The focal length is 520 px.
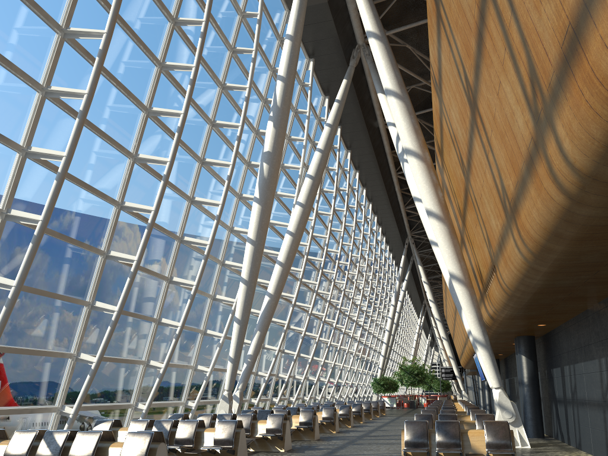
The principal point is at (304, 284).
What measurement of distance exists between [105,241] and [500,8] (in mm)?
8938

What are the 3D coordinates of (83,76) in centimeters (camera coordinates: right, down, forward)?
(-414, -391, 981)

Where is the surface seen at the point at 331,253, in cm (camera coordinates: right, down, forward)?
(149, -175, 2896)

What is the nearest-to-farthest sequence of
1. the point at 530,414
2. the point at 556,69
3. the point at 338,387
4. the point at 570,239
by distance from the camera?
1. the point at 556,69
2. the point at 570,239
3. the point at 530,414
4. the point at 338,387

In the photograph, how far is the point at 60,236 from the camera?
9901 millimetres

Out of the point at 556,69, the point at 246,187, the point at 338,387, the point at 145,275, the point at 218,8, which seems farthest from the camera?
the point at 338,387

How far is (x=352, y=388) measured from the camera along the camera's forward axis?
4327 cm

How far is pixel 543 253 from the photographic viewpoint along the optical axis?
6.84 metres

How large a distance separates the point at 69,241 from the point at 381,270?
37653mm

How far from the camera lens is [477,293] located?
1436cm

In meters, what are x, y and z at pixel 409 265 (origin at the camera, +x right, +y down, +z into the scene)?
(10.29, -1.87, 51.13)

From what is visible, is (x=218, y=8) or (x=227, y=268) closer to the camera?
(x=218, y=8)

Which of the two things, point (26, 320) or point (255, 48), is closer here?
point (26, 320)

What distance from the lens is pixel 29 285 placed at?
375 inches

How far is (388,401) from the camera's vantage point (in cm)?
4490

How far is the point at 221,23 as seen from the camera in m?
14.0

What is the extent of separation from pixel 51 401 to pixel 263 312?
728cm

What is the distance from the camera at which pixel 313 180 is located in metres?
18.1

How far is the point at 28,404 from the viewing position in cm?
1003

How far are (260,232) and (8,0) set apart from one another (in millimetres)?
7867

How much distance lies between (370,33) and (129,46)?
20.7 feet

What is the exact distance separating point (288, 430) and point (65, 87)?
883 cm

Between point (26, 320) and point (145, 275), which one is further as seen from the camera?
point (145, 275)
